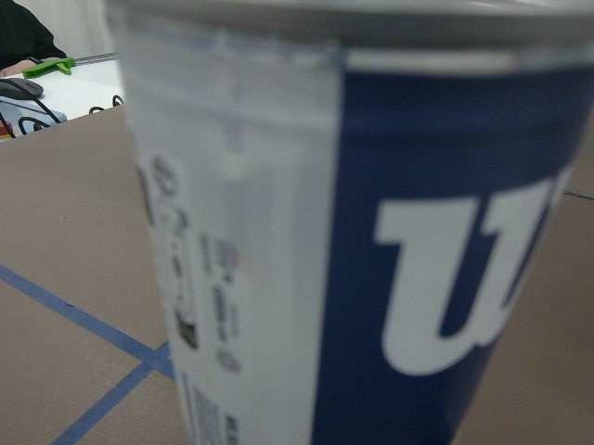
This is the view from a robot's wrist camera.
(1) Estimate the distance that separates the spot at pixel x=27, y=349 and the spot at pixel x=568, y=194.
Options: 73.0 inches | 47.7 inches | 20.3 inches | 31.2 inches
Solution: 20.3 inches
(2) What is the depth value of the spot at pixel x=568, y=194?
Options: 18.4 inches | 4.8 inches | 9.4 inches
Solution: 18.4 inches
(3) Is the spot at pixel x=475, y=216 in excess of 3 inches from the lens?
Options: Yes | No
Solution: Yes
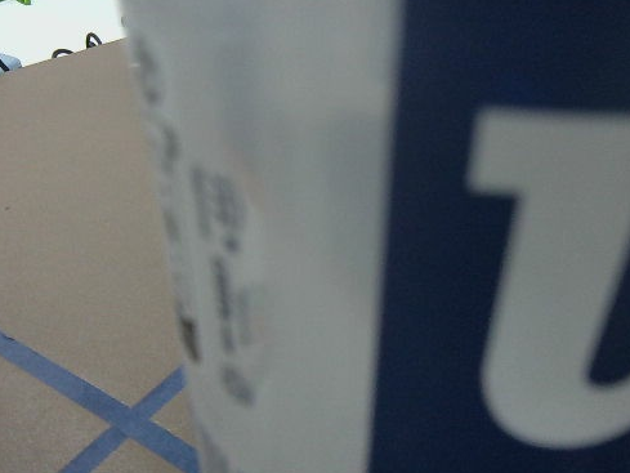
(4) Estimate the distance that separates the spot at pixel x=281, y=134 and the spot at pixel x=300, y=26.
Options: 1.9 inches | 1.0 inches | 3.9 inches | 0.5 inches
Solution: 1.0 inches
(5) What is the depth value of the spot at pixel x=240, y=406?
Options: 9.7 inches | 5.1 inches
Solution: 5.1 inches
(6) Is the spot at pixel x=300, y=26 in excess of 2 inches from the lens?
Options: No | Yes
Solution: Yes
